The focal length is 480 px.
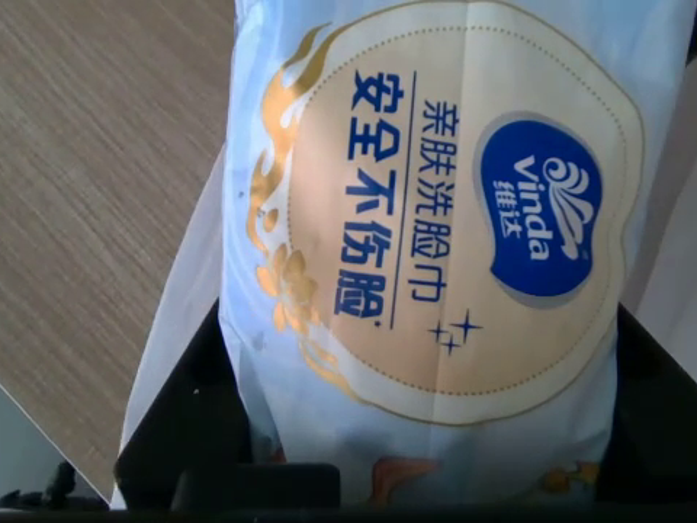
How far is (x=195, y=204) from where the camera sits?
23.2 cm

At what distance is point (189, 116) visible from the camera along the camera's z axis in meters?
0.242

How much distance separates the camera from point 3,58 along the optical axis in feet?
0.787

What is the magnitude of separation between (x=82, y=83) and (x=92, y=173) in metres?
0.050

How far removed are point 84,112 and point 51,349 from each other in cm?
11.6

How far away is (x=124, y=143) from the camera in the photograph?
9.30 inches

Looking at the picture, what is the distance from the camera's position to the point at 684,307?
0.802 ft

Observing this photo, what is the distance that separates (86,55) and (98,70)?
0.034 feet

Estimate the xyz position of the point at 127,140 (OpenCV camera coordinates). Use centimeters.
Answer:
(-11.0, -6.0, 23.7)

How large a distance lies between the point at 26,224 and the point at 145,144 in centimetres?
6.6

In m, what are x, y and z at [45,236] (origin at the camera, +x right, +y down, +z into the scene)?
(-0.141, -0.012, 0.223)

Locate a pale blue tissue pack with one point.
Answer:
[434, 249]

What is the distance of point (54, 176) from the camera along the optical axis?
230 millimetres

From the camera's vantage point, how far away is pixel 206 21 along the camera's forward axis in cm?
25.5

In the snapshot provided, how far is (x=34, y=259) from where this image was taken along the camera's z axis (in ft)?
0.724
